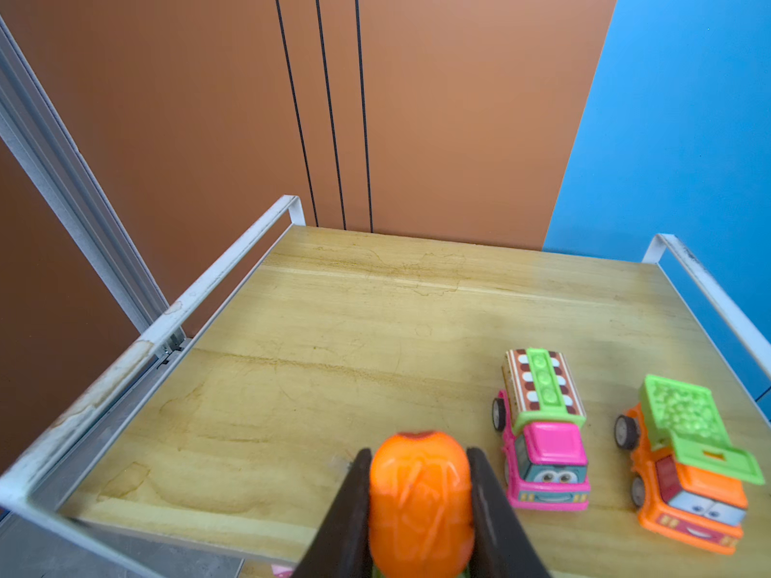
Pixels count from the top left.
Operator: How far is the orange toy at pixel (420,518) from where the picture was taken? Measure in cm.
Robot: About 6.6 cm.
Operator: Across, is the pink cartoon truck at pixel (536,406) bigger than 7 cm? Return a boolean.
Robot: False
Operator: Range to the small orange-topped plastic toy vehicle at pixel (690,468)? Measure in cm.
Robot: About 10.8 cm.
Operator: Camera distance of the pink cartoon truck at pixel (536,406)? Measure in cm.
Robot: About 11.9 cm.
